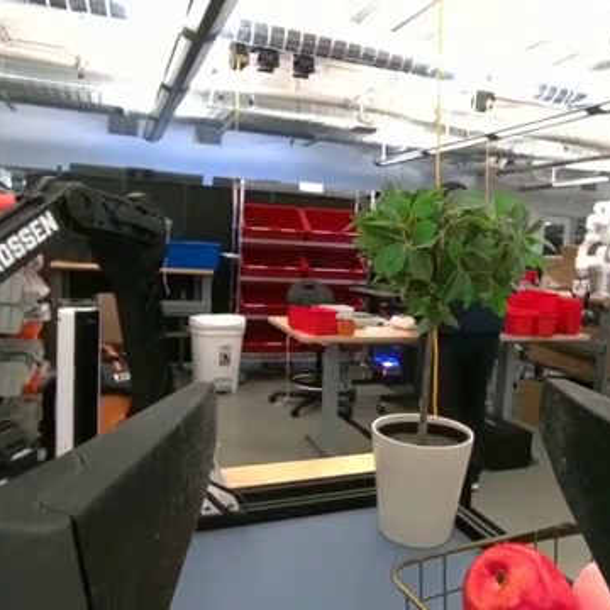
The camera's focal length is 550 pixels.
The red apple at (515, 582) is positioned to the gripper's right.
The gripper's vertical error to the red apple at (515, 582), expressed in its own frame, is 26.7 cm down.
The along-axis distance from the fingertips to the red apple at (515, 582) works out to 20.2 cm.
